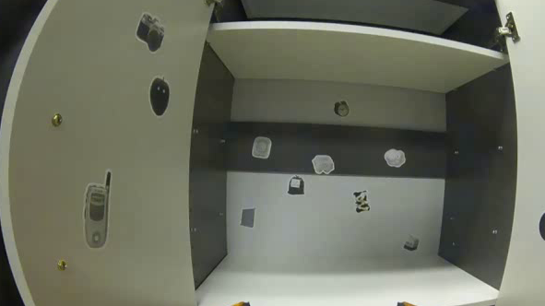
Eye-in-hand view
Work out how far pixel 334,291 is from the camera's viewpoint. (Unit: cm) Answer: 40.0 centimetres.
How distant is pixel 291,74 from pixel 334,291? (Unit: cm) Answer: 46.7 centimetres.
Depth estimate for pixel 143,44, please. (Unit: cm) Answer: 22.4 centimetres.
